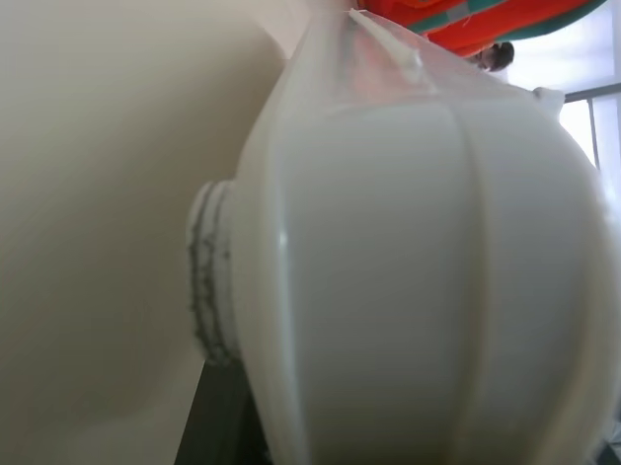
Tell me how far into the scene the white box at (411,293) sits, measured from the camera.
Roughly 1.9 in.

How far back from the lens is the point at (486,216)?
It's 2.0 in away.

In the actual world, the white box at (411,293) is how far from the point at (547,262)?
Approximately 0.7 in.

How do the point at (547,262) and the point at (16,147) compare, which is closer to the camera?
The point at (547,262), I think.

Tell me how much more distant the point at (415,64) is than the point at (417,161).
Approximately 1.0 in.

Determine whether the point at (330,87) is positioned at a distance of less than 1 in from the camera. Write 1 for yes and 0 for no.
0

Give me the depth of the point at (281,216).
Its depth is about 1.9 in.

